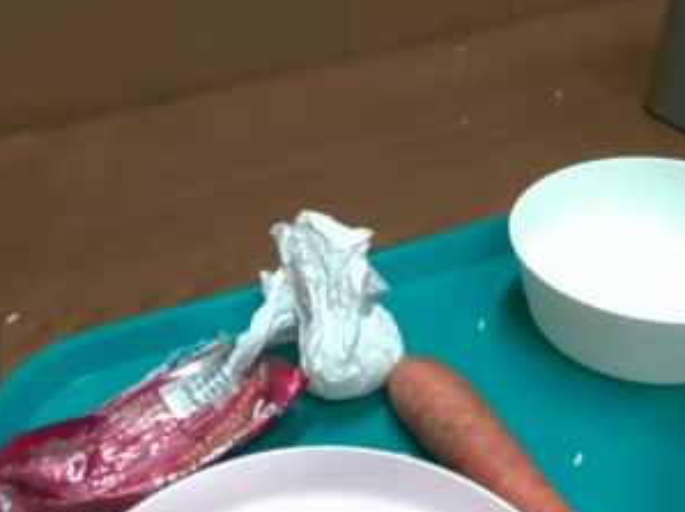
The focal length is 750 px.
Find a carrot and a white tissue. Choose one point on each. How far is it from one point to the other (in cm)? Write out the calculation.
Carrot: at (444, 414), depth ≈ 27.4 cm
White tissue: at (320, 311), depth ≈ 29.8 cm
Difference in the image plane ≈ 5.9 cm
Depth difference = 29.8 - 27.4 = 2.4 cm
Distance = √(difference in the image plane² + depth difference²) = √(5.9² + 2.4²) = 6.4 cm
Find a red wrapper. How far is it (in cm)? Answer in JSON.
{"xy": [77, 471], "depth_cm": 27.2}
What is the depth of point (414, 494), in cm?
25.8
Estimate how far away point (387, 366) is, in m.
0.299
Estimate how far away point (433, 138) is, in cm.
49.4
